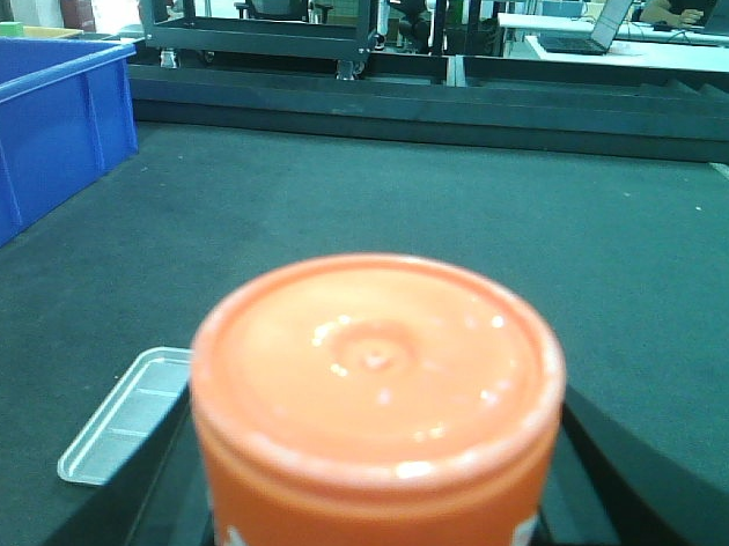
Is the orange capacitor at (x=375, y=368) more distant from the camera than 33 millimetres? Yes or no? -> yes
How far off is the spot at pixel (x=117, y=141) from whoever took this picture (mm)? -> about 894 millimetres
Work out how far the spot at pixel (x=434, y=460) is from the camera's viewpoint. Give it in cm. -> about 6.8 centimetres
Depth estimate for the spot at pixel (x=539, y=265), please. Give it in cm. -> about 68.0 centimetres
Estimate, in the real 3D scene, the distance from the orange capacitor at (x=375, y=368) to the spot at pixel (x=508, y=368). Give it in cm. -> about 1.9 centimetres
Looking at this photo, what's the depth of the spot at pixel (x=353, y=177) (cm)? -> about 90.4 centimetres
